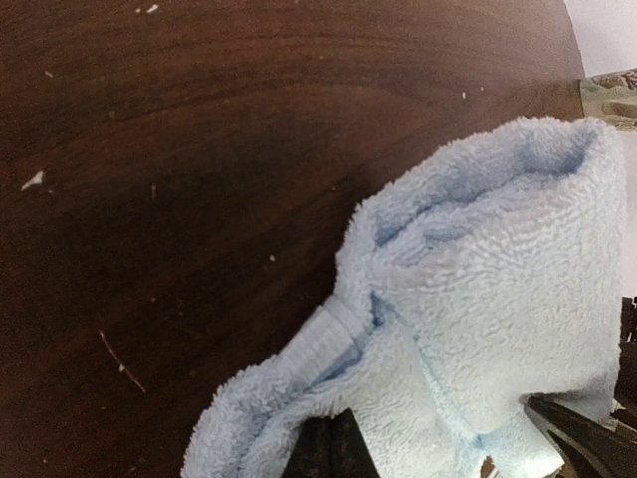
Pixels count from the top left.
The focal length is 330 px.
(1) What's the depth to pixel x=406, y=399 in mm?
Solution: By my estimate, pixel x=406, y=399 is 89 millimetres from the camera.
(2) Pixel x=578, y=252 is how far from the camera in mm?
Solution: The camera is separated from pixel x=578, y=252 by 64 millimetres.
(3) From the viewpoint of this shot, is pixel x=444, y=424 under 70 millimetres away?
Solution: no
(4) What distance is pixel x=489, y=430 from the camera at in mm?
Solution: The estimated depth of pixel x=489, y=430 from the camera is 117 millimetres.
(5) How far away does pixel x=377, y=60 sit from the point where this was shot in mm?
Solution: Looking through the camera, pixel x=377, y=60 is about 102 millimetres away.
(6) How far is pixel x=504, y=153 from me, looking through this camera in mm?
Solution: Looking through the camera, pixel x=504, y=153 is about 75 millimetres away.
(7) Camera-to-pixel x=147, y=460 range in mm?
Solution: Pixel x=147, y=460 appears at a camera distance of 66 millimetres.
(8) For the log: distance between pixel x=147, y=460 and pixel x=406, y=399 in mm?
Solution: A straight line from pixel x=147, y=460 to pixel x=406, y=399 would be 74 millimetres long.
